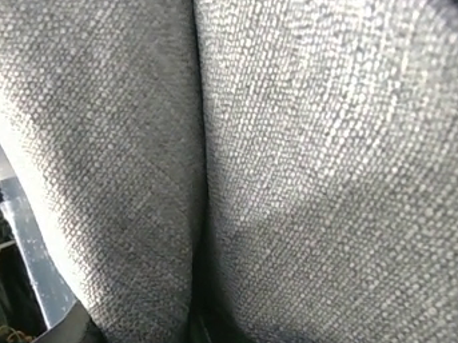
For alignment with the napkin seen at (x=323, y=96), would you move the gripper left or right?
Easy: right.
